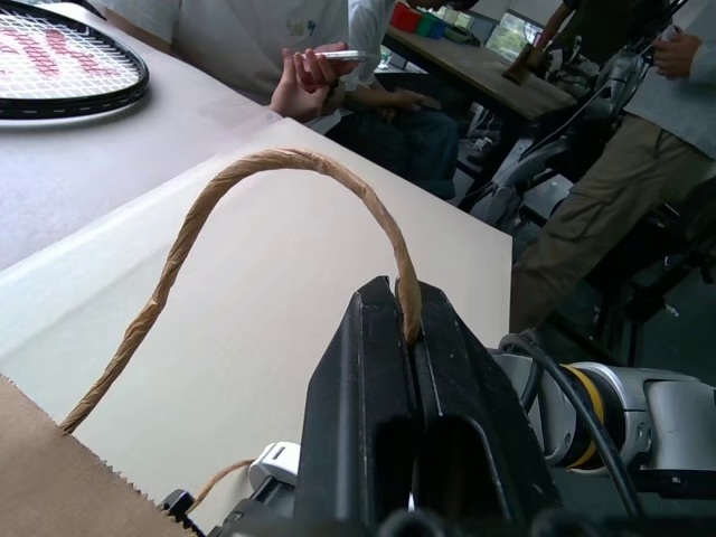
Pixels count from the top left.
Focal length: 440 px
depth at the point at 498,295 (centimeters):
49.0
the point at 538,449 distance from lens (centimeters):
6.1
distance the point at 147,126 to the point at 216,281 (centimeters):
23.6
